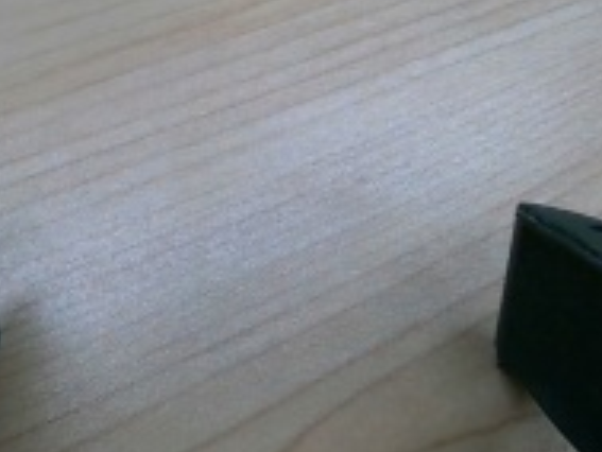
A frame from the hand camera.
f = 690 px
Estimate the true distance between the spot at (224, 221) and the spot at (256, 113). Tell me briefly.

2.3 centimetres

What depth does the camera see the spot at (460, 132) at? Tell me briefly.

12.9 centimetres, roughly.

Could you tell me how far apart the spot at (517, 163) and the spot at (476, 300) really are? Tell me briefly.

Just about 2.8 centimetres.

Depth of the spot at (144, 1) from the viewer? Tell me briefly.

Roughly 13.2 centimetres from the viewpoint.

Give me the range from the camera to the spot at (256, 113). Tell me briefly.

Maybe 12.4 centimetres.

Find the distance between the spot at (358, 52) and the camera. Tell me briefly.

Around 13.4 centimetres.

